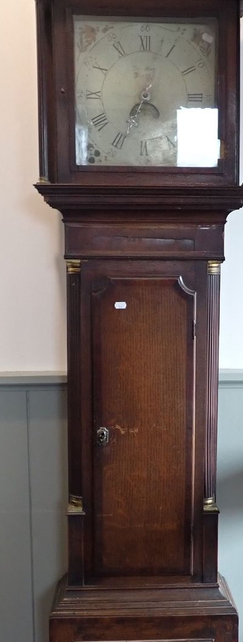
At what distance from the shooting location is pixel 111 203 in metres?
1.45

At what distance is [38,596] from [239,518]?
23.6 inches

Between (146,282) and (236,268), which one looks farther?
(236,268)

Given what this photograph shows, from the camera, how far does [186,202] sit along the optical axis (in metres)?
1.45

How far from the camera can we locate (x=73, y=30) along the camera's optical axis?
1442 millimetres

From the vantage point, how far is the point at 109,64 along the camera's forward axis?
1458 mm

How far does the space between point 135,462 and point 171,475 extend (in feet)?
0.30

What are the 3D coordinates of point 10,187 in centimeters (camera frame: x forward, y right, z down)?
(173, -29, -35)

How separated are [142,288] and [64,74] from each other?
50 cm

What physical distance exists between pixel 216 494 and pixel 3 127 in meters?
1.15

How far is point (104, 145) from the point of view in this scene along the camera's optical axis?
4.80ft

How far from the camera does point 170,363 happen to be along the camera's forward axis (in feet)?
4.90

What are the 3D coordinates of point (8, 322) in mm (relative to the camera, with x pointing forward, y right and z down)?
(1757, -306, 6)

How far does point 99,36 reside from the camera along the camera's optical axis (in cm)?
145

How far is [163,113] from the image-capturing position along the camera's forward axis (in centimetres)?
146

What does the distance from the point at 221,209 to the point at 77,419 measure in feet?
1.93

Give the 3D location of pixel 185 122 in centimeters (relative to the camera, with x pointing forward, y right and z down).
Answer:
(146, 14, -44)

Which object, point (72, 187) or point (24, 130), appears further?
point (24, 130)

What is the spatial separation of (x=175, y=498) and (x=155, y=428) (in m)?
0.18

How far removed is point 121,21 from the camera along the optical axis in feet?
4.77

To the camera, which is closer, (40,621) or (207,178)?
(207,178)
